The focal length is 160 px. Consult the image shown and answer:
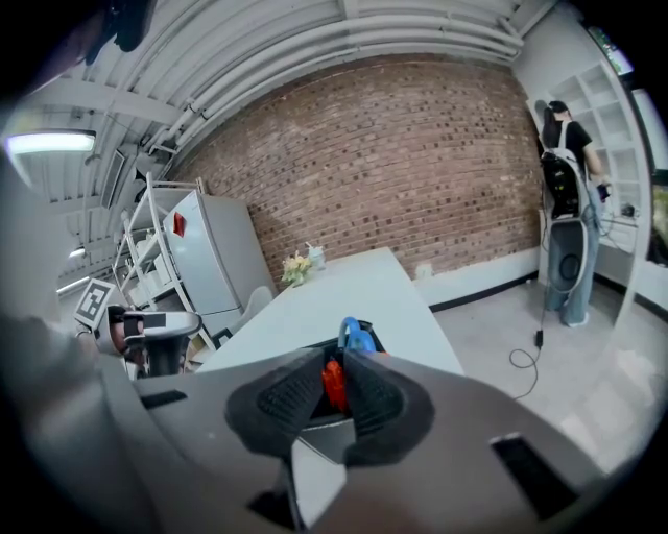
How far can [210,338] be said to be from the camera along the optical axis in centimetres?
112.9

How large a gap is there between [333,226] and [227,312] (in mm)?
1075

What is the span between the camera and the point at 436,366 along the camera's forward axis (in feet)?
0.641

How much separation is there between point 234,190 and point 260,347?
1617 mm

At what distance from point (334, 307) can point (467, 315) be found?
1362 millimetres

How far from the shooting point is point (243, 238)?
1198 mm

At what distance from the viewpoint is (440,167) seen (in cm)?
101.7

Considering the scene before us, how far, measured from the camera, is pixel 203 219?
820 millimetres

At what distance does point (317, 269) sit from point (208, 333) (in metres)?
1.172

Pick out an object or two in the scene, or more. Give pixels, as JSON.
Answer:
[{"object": "pen", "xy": [334, 384]}, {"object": "person", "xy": [579, 141]}]

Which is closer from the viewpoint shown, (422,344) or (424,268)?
(422,344)

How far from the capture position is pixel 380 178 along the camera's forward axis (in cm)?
113.7

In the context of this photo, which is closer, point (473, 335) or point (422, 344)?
point (422, 344)

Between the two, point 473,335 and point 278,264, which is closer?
point 473,335

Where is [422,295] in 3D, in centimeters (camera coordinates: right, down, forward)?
(81.5, 25.5, 133.8)

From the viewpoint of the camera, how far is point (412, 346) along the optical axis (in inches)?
9.99

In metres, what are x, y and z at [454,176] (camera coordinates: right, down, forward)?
(1.004, -0.765, 1.014)

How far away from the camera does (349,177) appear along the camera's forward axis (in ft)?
3.854
